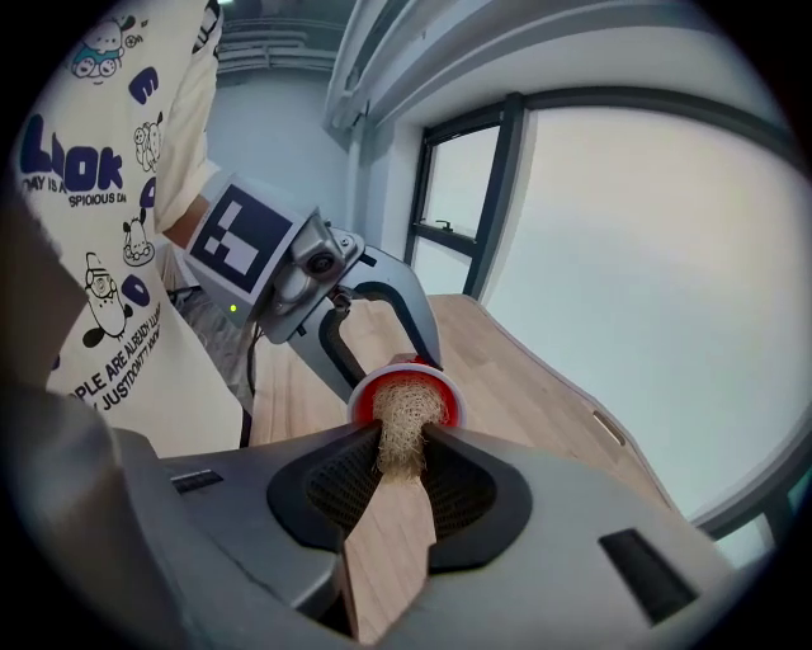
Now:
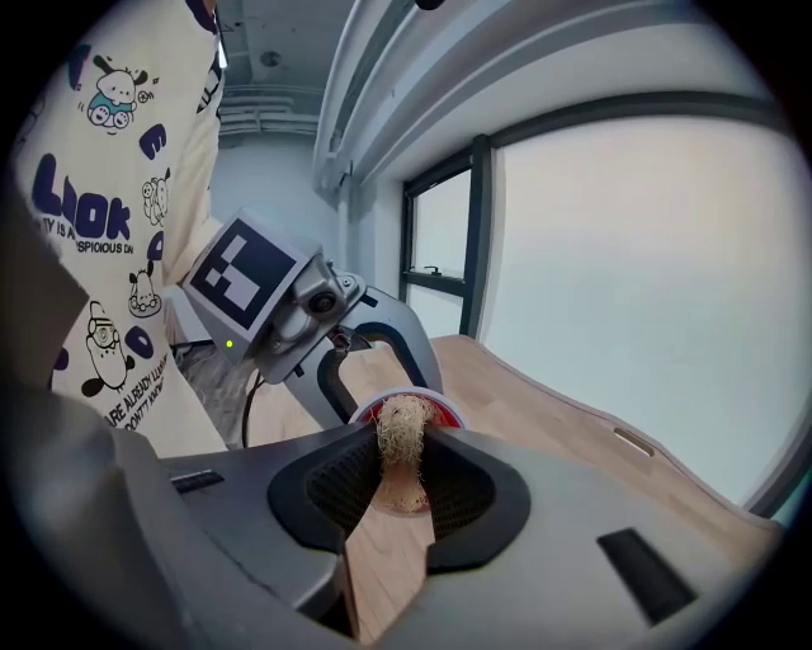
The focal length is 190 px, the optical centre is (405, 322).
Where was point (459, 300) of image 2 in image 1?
[468, 259]
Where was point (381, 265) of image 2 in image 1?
[390, 214]
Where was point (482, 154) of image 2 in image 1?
[514, 113]
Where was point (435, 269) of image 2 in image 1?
[447, 224]
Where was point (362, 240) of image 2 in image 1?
[372, 186]
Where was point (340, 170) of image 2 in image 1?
[355, 110]
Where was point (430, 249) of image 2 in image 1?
[445, 202]
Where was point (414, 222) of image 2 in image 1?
[430, 172]
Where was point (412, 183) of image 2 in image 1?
[434, 130]
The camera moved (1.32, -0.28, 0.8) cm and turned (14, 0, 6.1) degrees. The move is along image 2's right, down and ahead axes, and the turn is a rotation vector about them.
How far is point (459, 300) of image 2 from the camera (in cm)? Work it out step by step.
In image 1: (468, 259)
Lens distortion: small
Without the rotation = (468, 259) rotated by (-14, 0, -6.1) degrees = (460, 302)
Parallax in y = 302 − 300 = 2 px, too small to triangulate
Depth ≈ 117.3 cm
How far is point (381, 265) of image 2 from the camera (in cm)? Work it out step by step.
In image 1: (390, 214)
Lens distortion: too large to triangulate
Depth ≈ 164.0 cm
